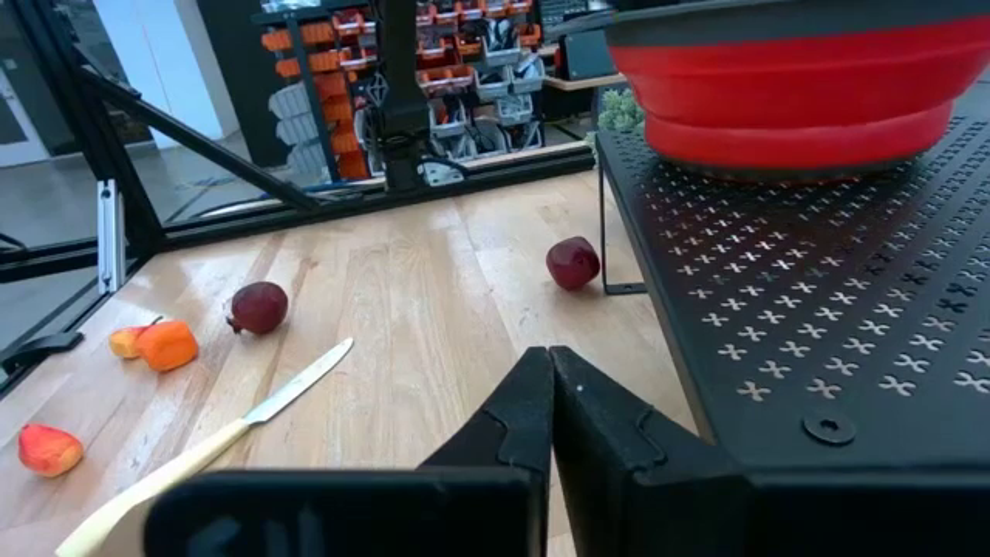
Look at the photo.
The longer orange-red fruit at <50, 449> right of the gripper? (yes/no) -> no
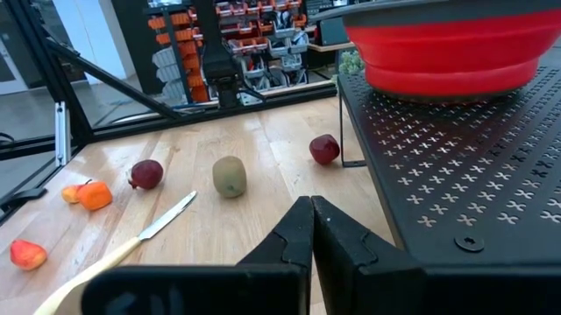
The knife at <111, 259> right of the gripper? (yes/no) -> no
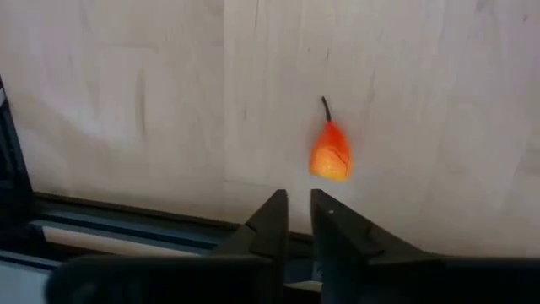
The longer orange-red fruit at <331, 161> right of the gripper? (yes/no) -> yes
